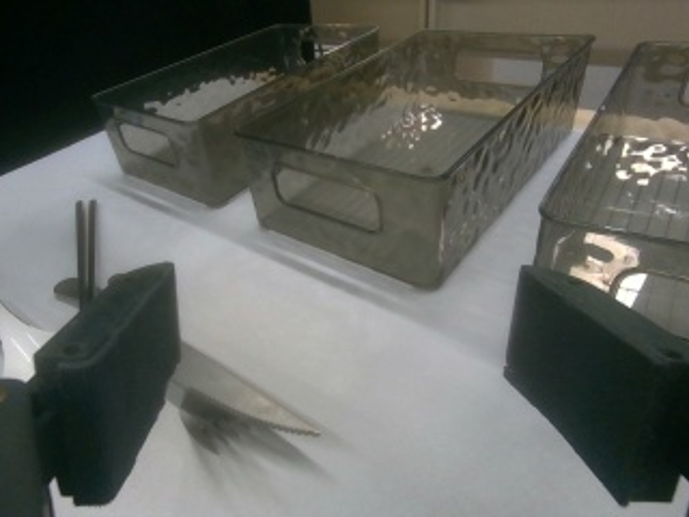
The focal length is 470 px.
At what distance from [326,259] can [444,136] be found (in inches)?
7.83

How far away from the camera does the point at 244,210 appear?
0.376 m

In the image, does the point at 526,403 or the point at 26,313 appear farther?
the point at 26,313

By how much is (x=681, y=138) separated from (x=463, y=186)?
24.4 centimetres

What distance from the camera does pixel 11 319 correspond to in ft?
0.908

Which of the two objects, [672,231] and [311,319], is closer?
[311,319]

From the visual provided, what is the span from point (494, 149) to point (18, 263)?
354 millimetres

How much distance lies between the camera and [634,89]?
0.389 meters

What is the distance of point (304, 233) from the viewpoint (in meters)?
0.325

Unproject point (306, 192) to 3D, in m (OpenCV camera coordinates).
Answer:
(-0.025, -0.042, 0.299)

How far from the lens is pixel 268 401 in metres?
0.219

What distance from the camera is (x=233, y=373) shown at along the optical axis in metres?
0.246

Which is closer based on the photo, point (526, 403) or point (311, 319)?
point (526, 403)

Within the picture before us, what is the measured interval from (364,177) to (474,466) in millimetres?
150

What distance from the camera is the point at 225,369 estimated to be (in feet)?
0.814

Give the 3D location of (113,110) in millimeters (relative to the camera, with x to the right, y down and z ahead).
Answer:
(-202, -129, 389)

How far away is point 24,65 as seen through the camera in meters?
0.568
